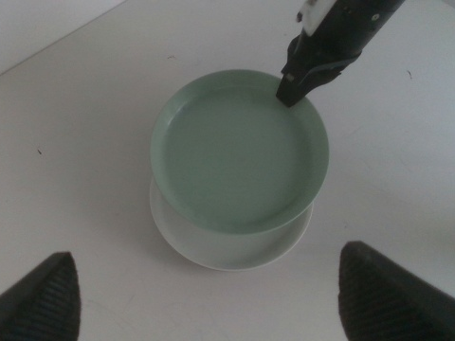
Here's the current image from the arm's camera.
**What does the pale mint green bowl at pixel (238, 151) measure across? [cm]**
17.8

**How far apart, point to point, are the pale mint green bowl at pixel (238, 151) and the white bowl at pixel (178, 236)? [cm]**
11.9

**Tell me how far into the scene the pale mint green bowl at pixel (238, 151) sits, measured from the camera. [cm]**
45.7

